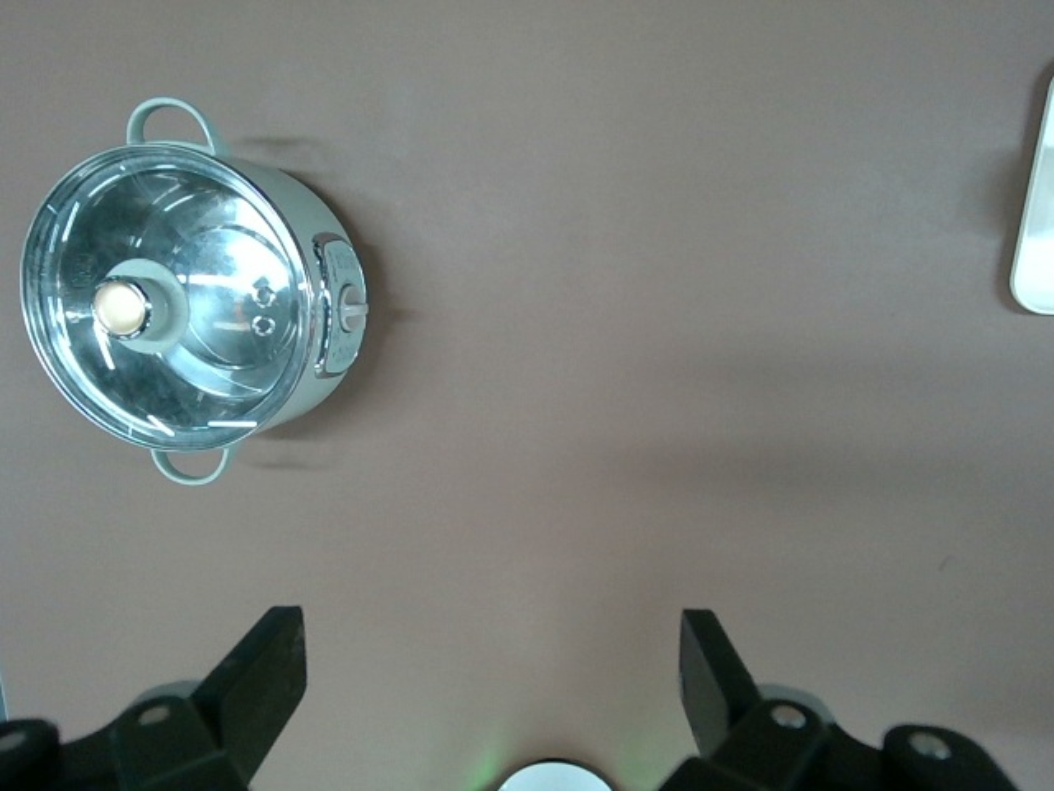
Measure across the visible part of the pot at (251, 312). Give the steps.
Actual size: about 26.3 cm
Edge pixels: (75, 407), (299, 183)
Size in the image = sqrt((299 - 75)^2 + (407 - 183)^2) = 317 px
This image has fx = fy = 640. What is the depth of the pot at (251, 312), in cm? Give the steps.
Depth = focal length * actual size / size in the image = 640 * 26.3 / 317 = 53.1 cm
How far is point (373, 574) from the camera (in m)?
0.681
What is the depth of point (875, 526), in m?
0.630
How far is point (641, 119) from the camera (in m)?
0.570
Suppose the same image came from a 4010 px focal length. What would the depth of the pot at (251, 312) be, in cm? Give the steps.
Depth = focal length * actual size / size in the image = 4010 * 26.3 / 317 = 332.7 cm
